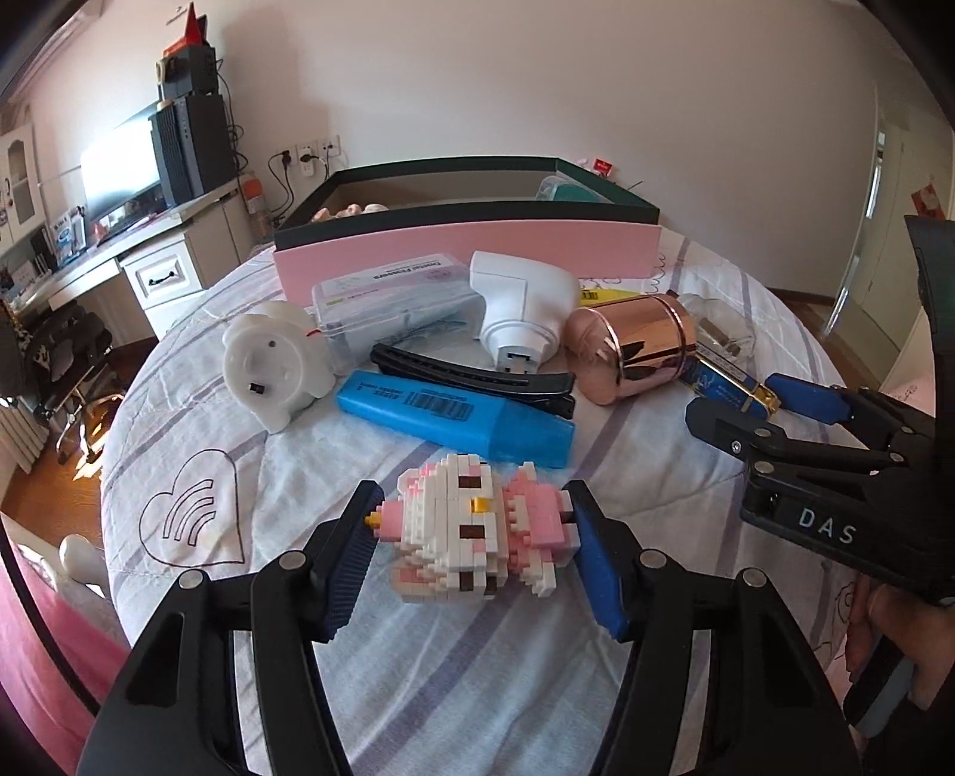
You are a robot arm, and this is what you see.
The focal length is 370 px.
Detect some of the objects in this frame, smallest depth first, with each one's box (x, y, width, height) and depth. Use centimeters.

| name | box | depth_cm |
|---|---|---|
| blue highlighter | [337, 371, 238, 98] | 13.3 |
| rose gold cylinder | [563, 294, 133, 111] | 13.6 |
| black hair clip | [371, 343, 204, 77] | 13.7 |
| white plastic adapter | [223, 301, 112, 132] | 13.9 |
| white plastic adapter | [470, 251, 110, 123] | 15.9 |
| clear plastic box | [312, 254, 173, 121] | 18.2 |
| pink box | [274, 219, 387, 88] | 23.7 |

